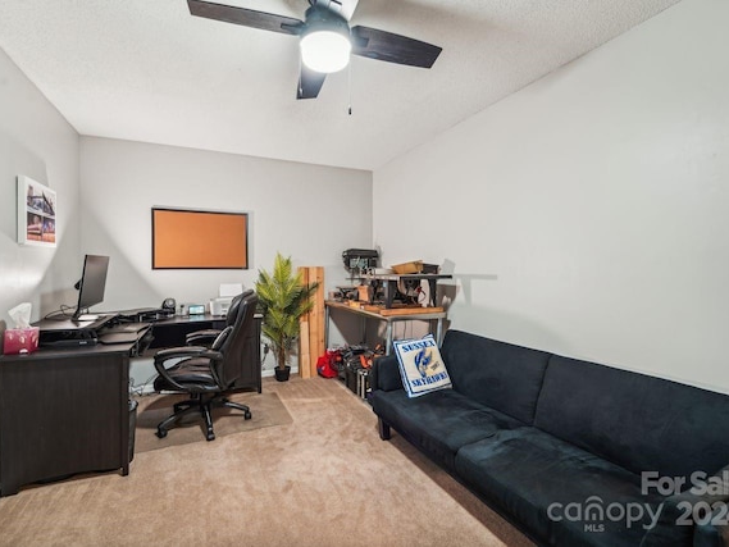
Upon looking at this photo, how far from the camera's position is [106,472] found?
2313 mm

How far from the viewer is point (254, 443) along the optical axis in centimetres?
270

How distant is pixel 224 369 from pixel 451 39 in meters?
2.66

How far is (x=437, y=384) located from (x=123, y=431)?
209 cm

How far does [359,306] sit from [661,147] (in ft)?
8.24

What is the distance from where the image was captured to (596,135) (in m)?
2.19

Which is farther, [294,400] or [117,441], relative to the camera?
[294,400]

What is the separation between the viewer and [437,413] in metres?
2.30

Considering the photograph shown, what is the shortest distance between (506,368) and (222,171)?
3537mm

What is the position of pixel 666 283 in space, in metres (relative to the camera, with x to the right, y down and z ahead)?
(1.53, 0.05, 1.86)

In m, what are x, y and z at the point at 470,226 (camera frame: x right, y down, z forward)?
(0.92, -0.41, 3.18)

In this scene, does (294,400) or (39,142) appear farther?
(294,400)

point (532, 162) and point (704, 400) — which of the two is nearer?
point (704, 400)

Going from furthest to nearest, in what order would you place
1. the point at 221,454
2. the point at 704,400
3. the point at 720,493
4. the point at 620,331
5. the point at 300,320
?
the point at 300,320 > the point at 221,454 > the point at 620,331 > the point at 704,400 > the point at 720,493

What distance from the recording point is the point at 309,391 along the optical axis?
12.6ft

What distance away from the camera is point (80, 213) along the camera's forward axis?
3.57 m

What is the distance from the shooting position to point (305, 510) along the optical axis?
1.96 metres

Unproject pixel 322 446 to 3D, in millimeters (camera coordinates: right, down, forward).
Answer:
(-307, 1249, 2654)

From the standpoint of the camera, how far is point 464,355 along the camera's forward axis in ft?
9.09

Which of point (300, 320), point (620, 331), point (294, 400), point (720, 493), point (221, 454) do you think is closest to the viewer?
point (720, 493)

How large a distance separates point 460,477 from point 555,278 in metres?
1.39

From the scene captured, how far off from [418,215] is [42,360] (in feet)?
10.6

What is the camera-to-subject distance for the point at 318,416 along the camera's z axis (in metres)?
3.17
